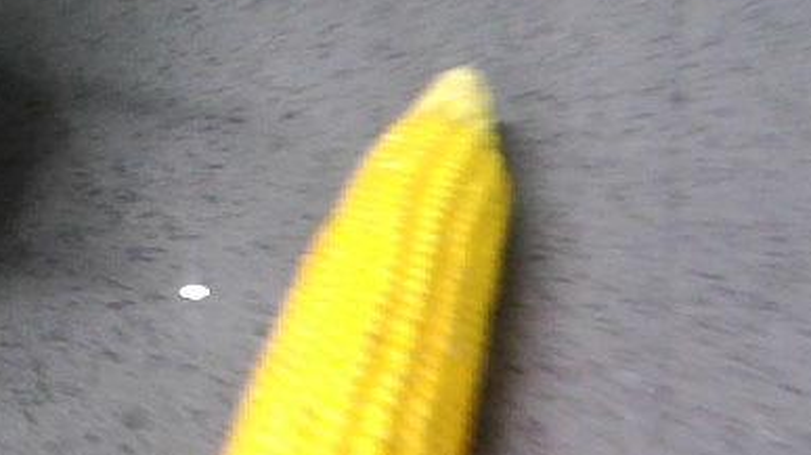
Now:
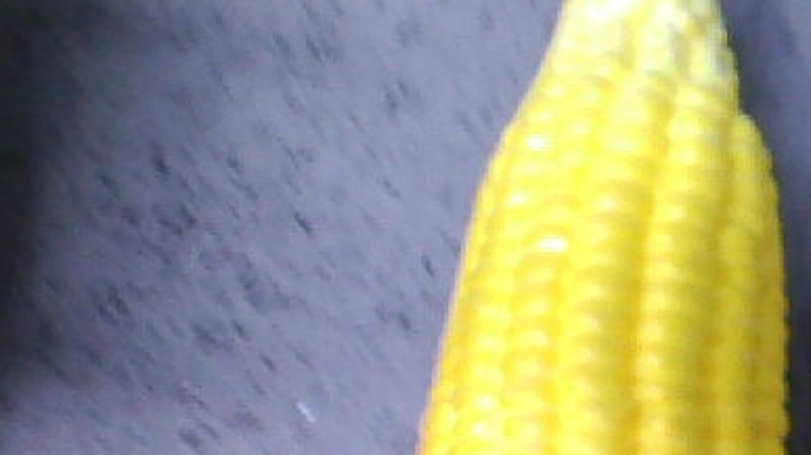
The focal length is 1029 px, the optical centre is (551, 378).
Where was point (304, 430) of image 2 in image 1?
[195, 303]
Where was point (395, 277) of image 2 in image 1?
[266, 228]
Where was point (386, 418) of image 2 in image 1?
[251, 297]
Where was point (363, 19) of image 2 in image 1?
[264, 107]
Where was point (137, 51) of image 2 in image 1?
[115, 113]
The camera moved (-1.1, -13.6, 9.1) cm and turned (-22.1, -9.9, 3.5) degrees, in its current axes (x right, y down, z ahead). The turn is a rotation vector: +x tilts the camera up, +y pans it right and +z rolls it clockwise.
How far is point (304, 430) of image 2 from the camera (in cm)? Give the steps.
Match in image 1: (195, 303)
Lens distortion: small
With the camera's turn undone = (195, 303) rotated by (22.1, 9.9, -3.5) degrees = (344, -97)
Disparity in y = -97 - 430 = -527 px
Pixels from centre = -97 - 378 = -475 px
Depth = (focal length * move down - pixels from centre * move ahead) / disparity = (1029 * (-13.6) - (-475) * 9.1) / (-527) = (-13994.4 - (-4322.5)) / (-527) = -9671.9 / (-527) = 18.4 cm
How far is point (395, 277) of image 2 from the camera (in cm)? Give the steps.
Match in image 1: (266, 228)
Lens distortion: small
With the camera's turn undone = (266, 228) rotated by (22.1, 9.9, -3.5) degrees = (404, -196)
Disparity in y = -196 - 277 = -473 px
Pixels from centre = -196 - 378 = -574 px
Depth = (focal length * move down - pixels from centre * move ahead) / disparity = (1029 * (-13.6) - (-574) * 9.1) / (-473) = (-13994.4 - (-5223.4)) / (-473) = -8771 / (-473) = 18.5 cm
